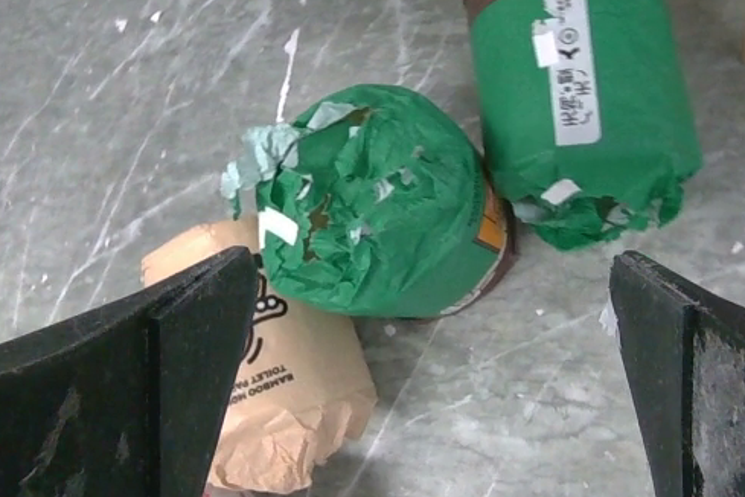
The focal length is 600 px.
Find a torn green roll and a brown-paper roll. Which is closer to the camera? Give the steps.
Torn green roll: at (590, 136), depth ~ 26.5 cm
Brown-paper roll: at (302, 398), depth ~ 30.2 cm
Depths: 26.5 < 30.2
Closer to the camera: torn green roll
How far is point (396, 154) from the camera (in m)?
0.269
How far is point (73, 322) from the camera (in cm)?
9.4
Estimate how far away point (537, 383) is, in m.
0.353
